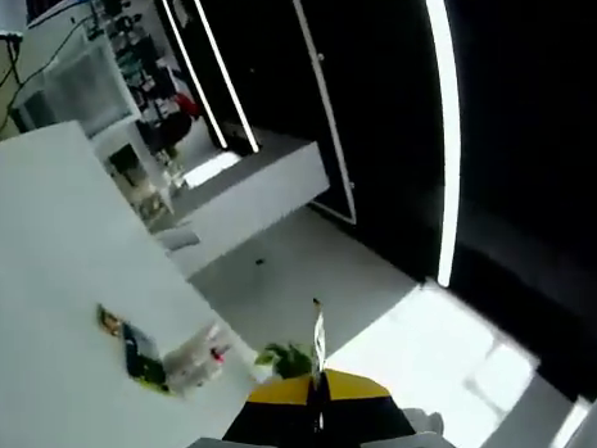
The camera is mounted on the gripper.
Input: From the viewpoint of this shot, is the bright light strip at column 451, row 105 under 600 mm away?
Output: No.
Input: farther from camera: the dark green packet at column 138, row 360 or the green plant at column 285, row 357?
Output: The green plant.
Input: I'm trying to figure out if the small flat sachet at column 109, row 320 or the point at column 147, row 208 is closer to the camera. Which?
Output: The small flat sachet at column 109, row 320.
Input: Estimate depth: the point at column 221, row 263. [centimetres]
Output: 397.7 cm.
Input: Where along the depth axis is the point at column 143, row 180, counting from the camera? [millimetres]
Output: 3947 mm.
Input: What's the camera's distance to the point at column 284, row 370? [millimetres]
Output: 1117 mm.
